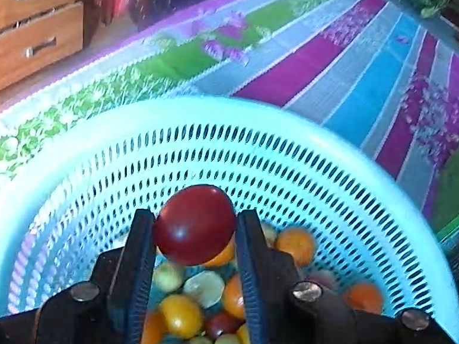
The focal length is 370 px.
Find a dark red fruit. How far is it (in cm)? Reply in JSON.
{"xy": [194, 232], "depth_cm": 11.3}
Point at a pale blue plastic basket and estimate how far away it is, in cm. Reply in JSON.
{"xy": [101, 138], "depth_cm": 25.0}
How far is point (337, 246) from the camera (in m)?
0.323
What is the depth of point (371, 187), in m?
0.297
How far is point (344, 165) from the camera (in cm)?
30.9
